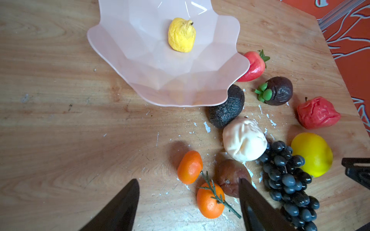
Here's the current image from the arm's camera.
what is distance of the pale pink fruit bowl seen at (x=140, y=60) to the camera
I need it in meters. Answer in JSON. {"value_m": 0.218}
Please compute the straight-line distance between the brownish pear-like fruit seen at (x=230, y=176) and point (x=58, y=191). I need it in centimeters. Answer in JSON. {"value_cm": 21.8}
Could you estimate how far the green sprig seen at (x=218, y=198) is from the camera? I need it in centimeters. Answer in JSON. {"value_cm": 17.5}
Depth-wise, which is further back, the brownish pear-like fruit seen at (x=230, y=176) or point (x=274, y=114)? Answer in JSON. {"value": "point (x=274, y=114)"}
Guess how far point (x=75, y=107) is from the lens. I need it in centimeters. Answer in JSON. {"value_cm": 18.3}
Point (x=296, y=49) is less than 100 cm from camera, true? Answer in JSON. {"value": true}
